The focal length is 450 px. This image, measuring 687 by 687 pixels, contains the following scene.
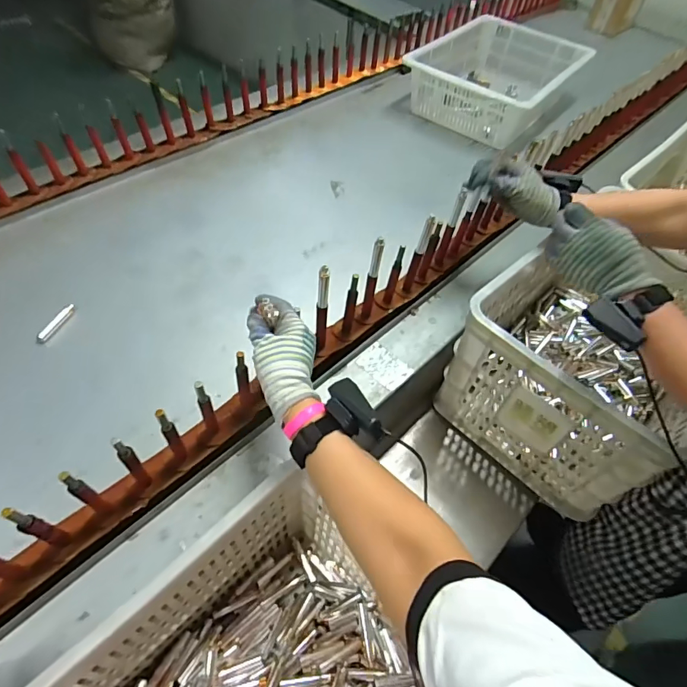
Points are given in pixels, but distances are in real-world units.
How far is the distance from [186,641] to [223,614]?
55mm

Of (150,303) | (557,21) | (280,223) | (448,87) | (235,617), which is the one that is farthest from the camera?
(557,21)

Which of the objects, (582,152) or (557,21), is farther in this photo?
(557,21)

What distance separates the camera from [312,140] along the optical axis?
44.22 inches

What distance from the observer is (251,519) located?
0.524 m

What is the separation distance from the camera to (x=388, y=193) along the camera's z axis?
1008mm

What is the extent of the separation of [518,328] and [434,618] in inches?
32.53

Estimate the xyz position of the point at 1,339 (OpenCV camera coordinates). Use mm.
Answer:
(-538, -7, 701)

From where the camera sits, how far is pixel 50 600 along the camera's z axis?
0.500 metres

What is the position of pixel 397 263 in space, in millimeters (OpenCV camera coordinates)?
(88, -130, 726)

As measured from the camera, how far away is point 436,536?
1.172 feet

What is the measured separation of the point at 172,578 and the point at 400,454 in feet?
1.559

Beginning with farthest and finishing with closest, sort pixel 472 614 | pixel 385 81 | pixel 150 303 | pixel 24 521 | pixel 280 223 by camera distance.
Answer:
pixel 385 81
pixel 280 223
pixel 150 303
pixel 24 521
pixel 472 614

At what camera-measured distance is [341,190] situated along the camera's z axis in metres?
1.025

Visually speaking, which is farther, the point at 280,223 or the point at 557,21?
the point at 557,21

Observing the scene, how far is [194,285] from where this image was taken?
82.1 centimetres

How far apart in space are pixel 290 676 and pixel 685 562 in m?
0.624

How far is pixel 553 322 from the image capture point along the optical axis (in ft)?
3.306

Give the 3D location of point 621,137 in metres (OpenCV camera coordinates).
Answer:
(0.799, -0.593, 1.283)

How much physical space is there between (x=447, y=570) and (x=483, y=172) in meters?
0.620

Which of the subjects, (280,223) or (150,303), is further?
(280,223)

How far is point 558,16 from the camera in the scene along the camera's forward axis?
1.969 m

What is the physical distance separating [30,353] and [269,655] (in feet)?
1.867
